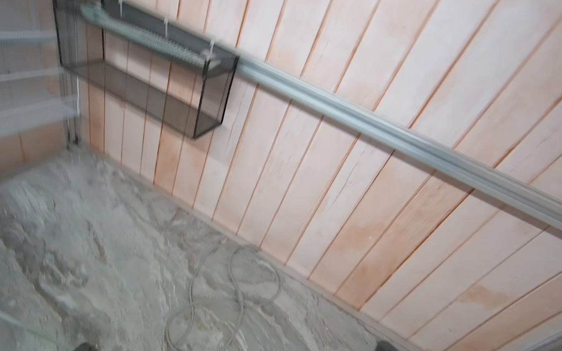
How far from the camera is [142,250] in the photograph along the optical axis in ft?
1.823

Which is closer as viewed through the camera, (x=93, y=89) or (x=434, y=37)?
(x=434, y=37)

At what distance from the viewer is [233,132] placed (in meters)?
0.633

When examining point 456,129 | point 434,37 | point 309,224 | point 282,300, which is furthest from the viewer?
point 309,224

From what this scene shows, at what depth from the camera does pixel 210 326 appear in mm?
493

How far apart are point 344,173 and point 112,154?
0.644 meters

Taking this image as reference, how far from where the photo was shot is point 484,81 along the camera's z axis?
48.8 cm

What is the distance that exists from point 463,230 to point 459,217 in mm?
27

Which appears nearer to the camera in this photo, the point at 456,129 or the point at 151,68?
the point at 456,129

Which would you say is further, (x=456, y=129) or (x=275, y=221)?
(x=275, y=221)

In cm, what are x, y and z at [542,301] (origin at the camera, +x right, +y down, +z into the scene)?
(46.1, 21.7, 57.9)

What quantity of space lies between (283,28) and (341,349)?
1.958 feet

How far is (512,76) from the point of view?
47.7cm

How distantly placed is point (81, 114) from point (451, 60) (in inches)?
34.20

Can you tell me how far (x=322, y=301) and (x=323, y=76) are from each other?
1.496 ft

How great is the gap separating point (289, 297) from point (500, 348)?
0.430 metres

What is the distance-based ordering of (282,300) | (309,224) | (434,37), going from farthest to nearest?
(309,224)
(282,300)
(434,37)

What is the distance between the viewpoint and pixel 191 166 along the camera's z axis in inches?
27.45

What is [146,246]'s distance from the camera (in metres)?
0.566

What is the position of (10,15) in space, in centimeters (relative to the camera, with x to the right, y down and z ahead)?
(-50.3, -28.2, 46.0)

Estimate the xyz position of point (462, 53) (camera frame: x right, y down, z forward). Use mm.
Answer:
(260, -166, 482)

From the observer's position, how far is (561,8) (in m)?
0.441

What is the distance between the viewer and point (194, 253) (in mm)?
606
